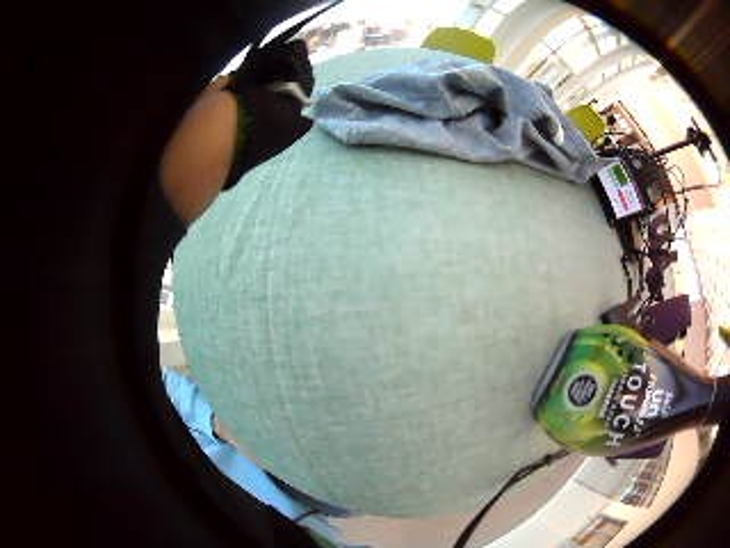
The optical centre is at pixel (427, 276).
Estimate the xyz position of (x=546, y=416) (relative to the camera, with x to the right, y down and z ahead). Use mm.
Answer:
(101, 119, 107)

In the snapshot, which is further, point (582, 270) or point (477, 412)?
point (582, 270)

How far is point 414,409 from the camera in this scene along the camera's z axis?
103 millimetres

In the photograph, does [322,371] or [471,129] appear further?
[471,129]

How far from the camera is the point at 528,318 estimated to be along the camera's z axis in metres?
0.140

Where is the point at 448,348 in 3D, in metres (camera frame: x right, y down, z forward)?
(0.013, 0.048, 0.119)

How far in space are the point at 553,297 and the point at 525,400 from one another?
0.098 m

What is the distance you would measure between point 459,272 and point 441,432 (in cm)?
11.9

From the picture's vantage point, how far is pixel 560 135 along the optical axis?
0.448ft

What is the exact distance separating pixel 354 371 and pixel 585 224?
0.987 ft

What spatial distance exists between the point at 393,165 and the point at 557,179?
216 mm

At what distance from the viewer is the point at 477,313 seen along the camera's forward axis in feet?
0.422

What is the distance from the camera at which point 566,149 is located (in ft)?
0.480

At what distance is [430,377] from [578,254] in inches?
8.12

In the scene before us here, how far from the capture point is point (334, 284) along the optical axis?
10.8cm

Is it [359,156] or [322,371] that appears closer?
[322,371]

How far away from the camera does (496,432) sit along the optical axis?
0.114 meters

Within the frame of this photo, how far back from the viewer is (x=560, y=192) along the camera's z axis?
185 millimetres

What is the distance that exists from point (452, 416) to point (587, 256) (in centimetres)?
22.9

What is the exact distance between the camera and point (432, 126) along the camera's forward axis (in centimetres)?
13.1

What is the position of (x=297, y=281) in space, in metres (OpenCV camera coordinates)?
(-0.084, 0.004, 0.101)
